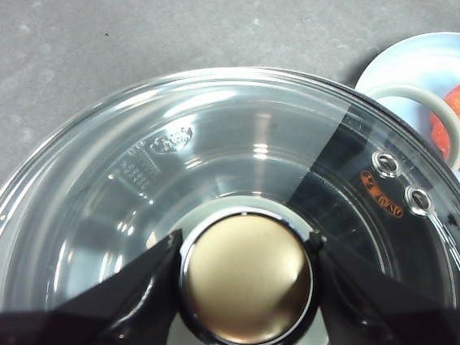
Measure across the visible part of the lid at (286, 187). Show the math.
Physical size ~ 19.8 cm
Edge pixels: (0, 191), (459, 186)
Size in pixels = sqrt((459 - 0)**2 + (191 - 186)**2) = 459 px
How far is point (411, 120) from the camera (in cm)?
34.9
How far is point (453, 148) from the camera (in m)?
0.212
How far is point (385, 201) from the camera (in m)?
0.176
